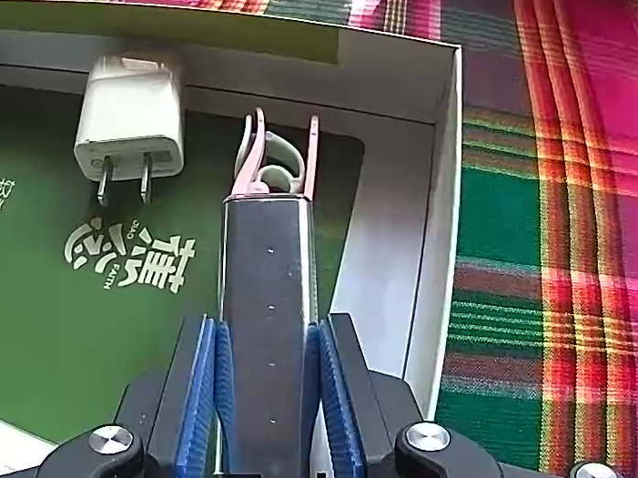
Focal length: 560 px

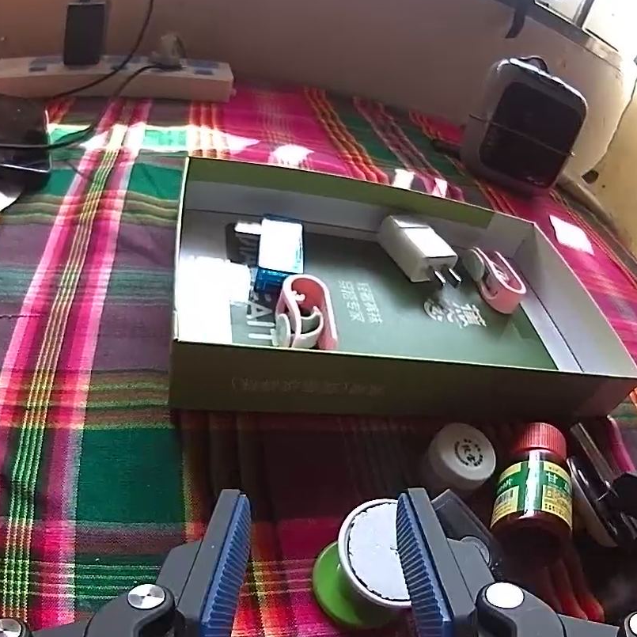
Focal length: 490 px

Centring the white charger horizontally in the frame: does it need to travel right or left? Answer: left
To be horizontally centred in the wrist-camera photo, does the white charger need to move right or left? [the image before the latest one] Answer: right
